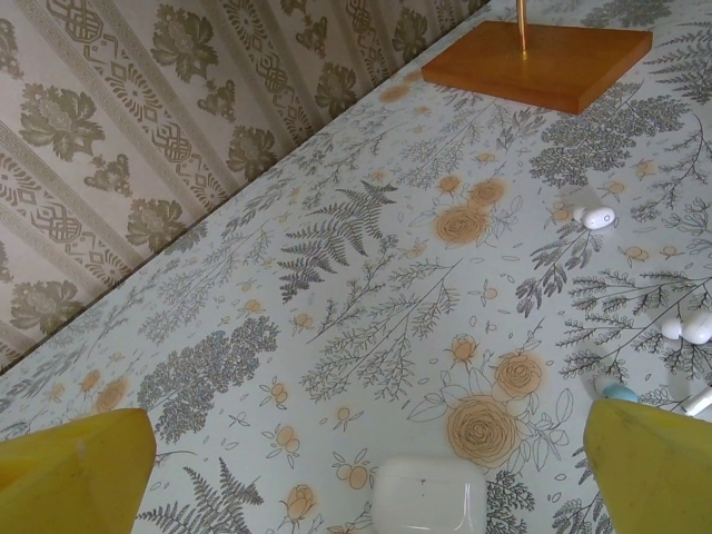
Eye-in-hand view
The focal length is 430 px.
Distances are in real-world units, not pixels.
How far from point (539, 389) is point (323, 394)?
Approx. 0.142 metres.
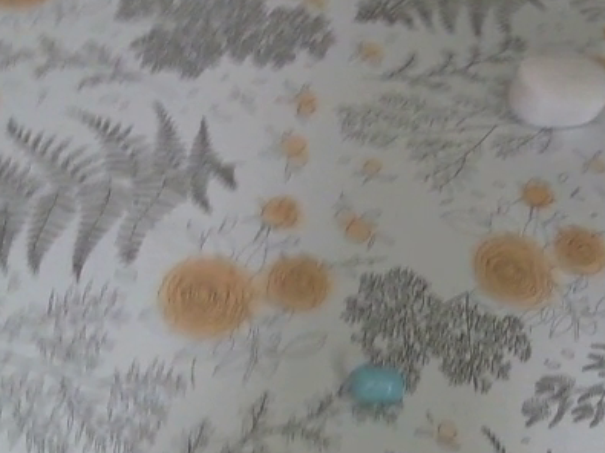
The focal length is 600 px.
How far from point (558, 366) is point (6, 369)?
Approx. 0.234 metres.
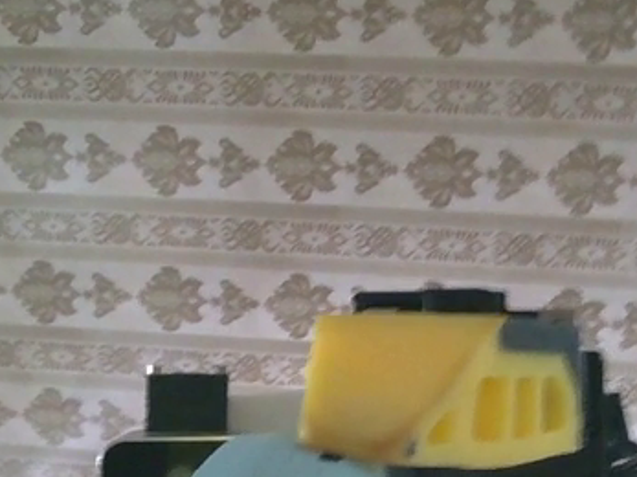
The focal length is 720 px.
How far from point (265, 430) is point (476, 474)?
Approx. 0.059 metres.
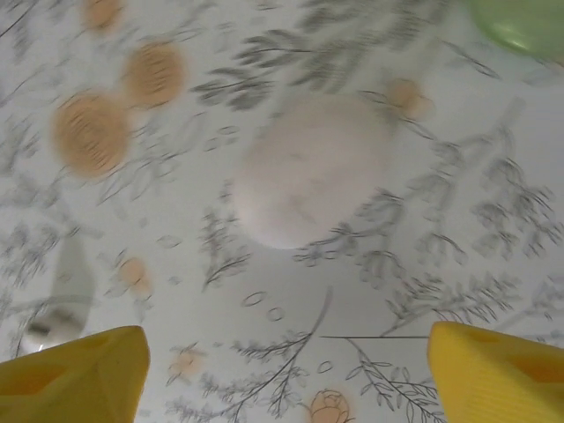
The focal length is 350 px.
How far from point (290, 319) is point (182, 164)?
Approx. 0.081 metres.
